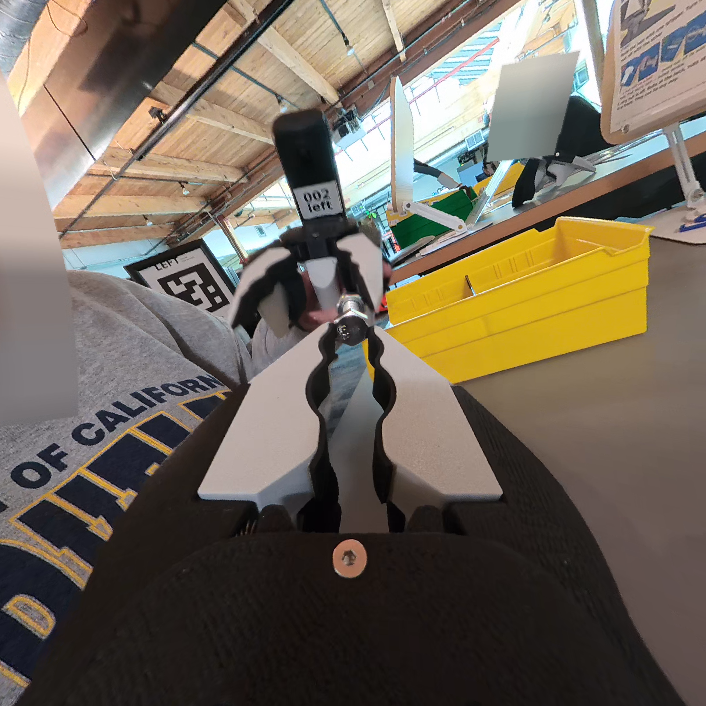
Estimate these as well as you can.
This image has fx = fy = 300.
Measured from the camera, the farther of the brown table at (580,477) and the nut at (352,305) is the brown table.
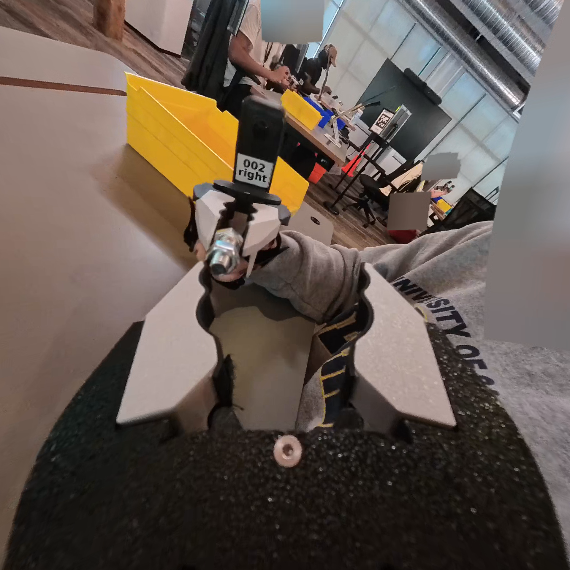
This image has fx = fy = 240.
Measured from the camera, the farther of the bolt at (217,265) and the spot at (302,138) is the spot at (302,138).
